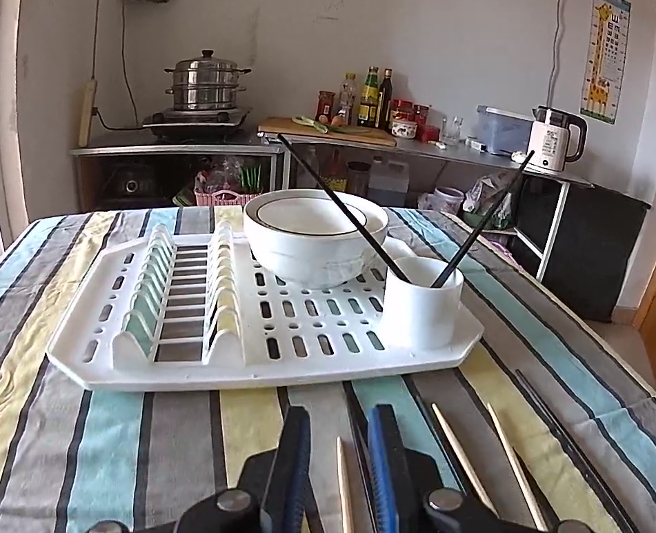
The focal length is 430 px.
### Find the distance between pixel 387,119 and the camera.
164 cm from the camera.

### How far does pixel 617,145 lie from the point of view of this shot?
Approximately 171 cm.

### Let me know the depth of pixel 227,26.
I'd estimate 150 cm.

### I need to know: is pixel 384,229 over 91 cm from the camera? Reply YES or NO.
NO

